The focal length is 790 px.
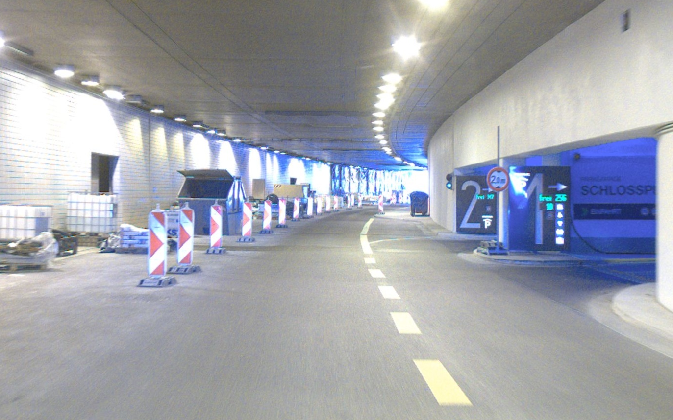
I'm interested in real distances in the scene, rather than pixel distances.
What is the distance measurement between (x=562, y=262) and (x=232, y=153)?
3100 cm

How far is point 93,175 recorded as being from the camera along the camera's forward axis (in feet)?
80.4

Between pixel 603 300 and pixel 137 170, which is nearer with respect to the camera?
pixel 603 300

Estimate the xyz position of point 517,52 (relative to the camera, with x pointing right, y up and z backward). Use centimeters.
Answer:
(387, 321, -1692)

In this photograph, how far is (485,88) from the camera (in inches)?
894

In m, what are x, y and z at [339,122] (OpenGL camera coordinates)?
(0.15, 3.66, -34.61)

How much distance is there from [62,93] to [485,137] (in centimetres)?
1192

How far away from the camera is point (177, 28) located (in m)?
14.9

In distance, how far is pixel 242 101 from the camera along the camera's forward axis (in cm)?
2707

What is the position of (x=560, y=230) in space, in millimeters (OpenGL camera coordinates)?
(5526, -483, -19638)

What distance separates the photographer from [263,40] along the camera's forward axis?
16.0 meters

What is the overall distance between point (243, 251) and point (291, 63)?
194 inches

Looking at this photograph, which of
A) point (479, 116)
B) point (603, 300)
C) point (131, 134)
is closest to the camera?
point (603, 300)

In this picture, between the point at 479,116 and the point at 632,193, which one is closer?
the point at 632,193

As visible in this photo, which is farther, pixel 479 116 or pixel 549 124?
pixel 479 116

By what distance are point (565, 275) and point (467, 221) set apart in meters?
14.0

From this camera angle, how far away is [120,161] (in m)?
26.9

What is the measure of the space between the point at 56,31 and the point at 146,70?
15.7 feet

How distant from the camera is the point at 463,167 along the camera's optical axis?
28297 mm

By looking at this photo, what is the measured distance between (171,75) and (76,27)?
6.07m

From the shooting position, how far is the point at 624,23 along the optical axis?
38.4 ft

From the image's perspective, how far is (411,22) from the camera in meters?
14.1

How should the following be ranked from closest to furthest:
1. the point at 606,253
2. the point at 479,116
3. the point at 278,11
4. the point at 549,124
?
the point at 278,11 → the point at 549,124 → the point at 606,253 → the point at 479,116
